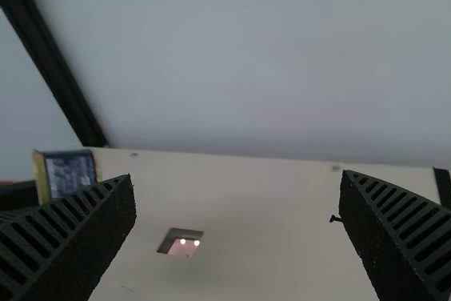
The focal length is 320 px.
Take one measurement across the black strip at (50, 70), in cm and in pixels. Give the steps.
True size ~ 5.7 cm
Opposite edges: (41, 75), (65, 63)
Apparent size = sqrt((65 - 41)**2 + (75 - 63)**2) = 27 px
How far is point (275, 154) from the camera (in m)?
0.67
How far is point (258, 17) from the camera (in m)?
0.50
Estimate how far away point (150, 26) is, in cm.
55.2
